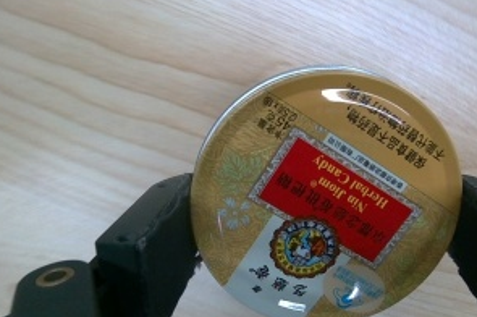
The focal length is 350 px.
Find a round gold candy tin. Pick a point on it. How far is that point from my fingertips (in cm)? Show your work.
Where the fingertips would meet: pixel (321, 196), depth ≈ 11.2 cm
Round gold candy tin: pixel (325, 183), depth ≈ 7.6 cm
Forward = object depth - fingertip depth = 7.6 - 11.2 = -3.6 cm
Right of the fingertips ≈ -0.2 cm
Down from the fingertips ≈ -0.5 cm
Distance = √(forward² + right² + down²) = √((-3.6)² + (-0.2)² + (-0.5)²) = 3.6 cm
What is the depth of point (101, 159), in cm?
13.6
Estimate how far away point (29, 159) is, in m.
0.135
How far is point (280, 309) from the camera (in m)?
0.084
